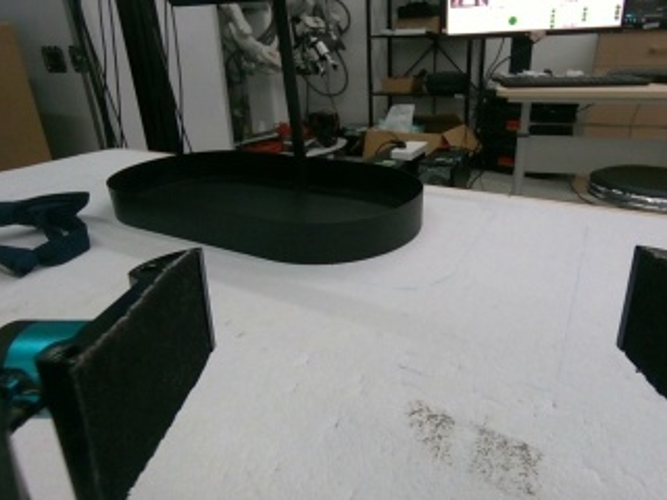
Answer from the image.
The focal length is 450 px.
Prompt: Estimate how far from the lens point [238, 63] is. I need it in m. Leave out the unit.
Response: 3.0

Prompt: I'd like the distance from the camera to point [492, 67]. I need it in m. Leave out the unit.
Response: 2.9

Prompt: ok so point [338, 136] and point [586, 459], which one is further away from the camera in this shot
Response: point [338, 136]

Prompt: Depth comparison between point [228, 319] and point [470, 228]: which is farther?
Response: point [470, 228]

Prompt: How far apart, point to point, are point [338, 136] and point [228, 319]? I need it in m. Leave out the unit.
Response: 3.2

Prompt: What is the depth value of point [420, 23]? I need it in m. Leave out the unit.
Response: 3.0

